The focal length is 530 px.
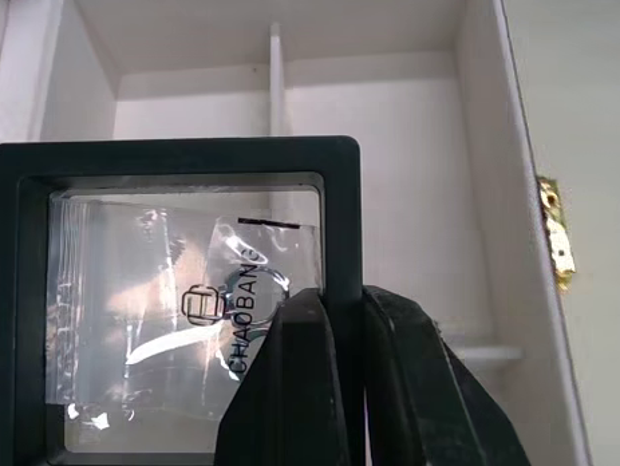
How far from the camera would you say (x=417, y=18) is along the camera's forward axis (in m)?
0.222

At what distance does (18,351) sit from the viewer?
0.093 m

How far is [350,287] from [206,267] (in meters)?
0.029

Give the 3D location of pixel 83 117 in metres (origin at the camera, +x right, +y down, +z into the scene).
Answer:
(-0.089, -0.046, 0.206)

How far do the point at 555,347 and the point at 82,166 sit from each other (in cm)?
12.5

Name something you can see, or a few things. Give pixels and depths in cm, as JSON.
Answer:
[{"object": "black display case", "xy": [153, 318], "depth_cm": 10.1}]

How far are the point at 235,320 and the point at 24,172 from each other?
1.89 inches

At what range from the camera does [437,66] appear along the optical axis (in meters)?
0.235

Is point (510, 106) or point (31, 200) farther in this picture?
point (510, 106)

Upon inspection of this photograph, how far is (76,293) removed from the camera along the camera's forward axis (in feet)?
0.332

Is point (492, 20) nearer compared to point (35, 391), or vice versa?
point (35, 391)

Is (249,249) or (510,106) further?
(510,106)

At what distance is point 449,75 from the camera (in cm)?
23.3

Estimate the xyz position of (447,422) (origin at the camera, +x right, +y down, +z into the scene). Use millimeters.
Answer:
(16, 22, 62)

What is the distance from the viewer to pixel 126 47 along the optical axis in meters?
0.226

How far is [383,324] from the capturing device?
0.082 m

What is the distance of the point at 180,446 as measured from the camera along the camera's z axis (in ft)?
0.335

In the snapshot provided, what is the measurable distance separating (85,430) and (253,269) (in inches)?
1.79
